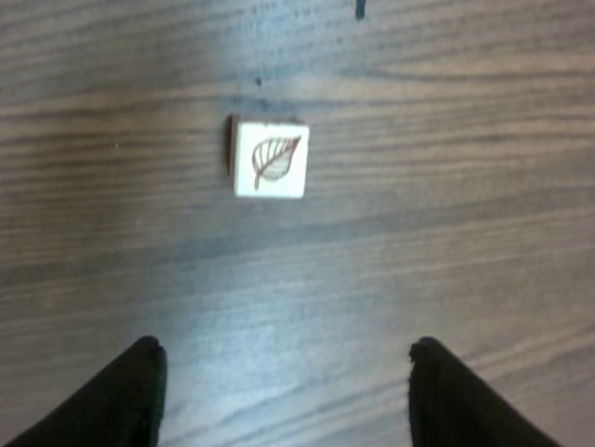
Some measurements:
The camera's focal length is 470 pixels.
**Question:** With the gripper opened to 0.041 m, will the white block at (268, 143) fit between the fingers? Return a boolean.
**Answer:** true

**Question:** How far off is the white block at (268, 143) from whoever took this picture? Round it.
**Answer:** 19 cm

